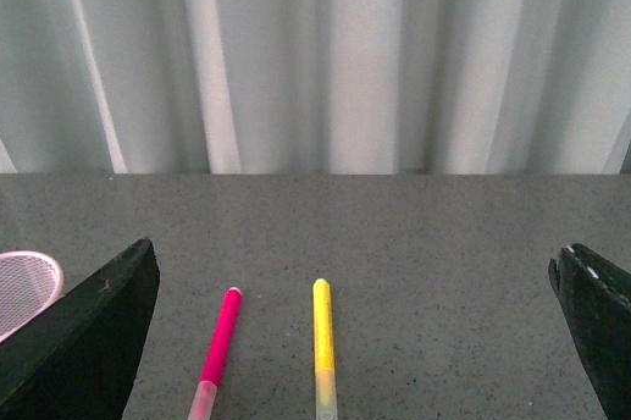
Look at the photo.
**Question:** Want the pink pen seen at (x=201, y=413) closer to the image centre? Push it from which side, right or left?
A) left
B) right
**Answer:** A) left

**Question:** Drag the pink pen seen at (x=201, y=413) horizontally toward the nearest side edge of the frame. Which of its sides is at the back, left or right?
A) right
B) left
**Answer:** A) right

